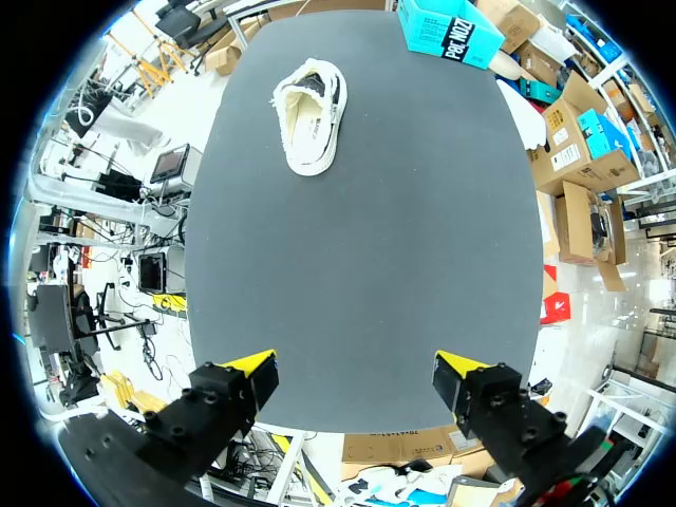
(1) Would point (270, 177) be farther from the viewpoint than point (171, 216)?
Solution: nope
(2) What is the Euclidean distance between point (539, 321) and point (386, 137) in inches?
Solution: 18.1 inches
(3) What's the distance between point (280, 239) and point (171, 216) in inches?
Solution: 43.7 inches
